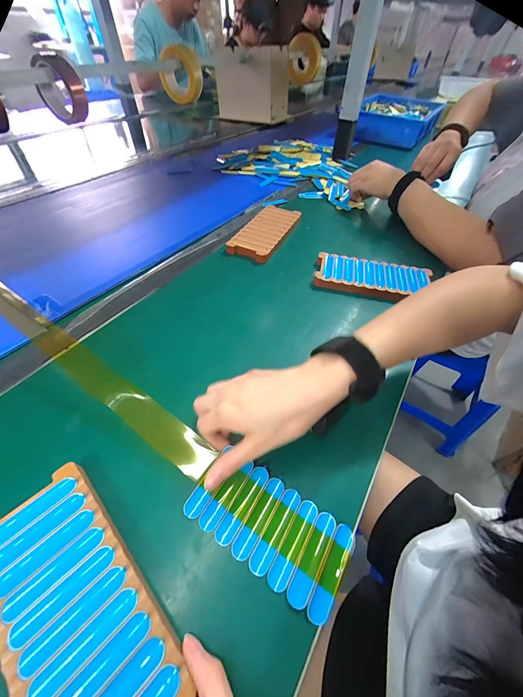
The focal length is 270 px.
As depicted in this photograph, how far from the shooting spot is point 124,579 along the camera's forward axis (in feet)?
0.584

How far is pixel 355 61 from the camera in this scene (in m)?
0.579

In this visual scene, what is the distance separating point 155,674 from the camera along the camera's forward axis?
15.3 centimetres

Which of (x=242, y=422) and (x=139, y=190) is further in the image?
(x=139, y=190)

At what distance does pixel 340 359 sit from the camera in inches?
7.99

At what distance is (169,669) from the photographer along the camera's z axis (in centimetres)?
15.5

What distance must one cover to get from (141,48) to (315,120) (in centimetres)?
129.6

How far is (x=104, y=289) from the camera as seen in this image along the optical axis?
15.47 inches

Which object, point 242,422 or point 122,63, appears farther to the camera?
point 122,63

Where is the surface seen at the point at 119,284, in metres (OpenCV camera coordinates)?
(-0.212, -0.095, 0.402)

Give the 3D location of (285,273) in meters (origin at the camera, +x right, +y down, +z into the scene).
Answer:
(0.039, -0.122, 0.436)

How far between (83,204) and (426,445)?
1286mm

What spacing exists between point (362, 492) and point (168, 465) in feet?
0.542

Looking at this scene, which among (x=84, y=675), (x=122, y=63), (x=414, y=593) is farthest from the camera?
(x=122, y=63)

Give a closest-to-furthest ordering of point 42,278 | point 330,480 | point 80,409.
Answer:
1. point 330,480
2. point 80,409
3. point 42,278

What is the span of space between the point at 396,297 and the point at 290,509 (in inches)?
12.62

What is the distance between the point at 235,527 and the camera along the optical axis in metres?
0.209

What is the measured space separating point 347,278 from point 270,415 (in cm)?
29.3

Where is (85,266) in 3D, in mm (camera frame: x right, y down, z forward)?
(-337, -157, 516)

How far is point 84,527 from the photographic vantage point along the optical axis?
19.5cm

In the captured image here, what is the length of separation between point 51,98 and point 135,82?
1.277 meters

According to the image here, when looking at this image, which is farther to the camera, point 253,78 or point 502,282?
point 253,78

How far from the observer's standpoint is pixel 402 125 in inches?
30.63
